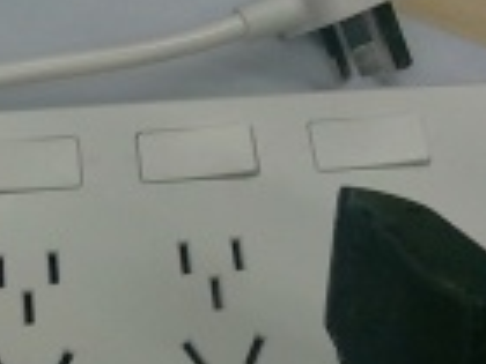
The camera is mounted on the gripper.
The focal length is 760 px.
Tell me how far into the scene the spot at pixel (186, 5) sits, measured from the camera. Use inches. Format: JSON
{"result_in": 9.3}
What's the camera's distance to the spot at pixel (272, 362) (inches)? Format: JSON
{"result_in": 6.9}
Depth reading at the spot at pixel (40, 164) (inches)? Format: JSON
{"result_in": 7.1}
How much is the distance from the spot at pixel (186, 5) to the spot at pixel (29, 174) (inches)? Format: JSON
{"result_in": 3.4}
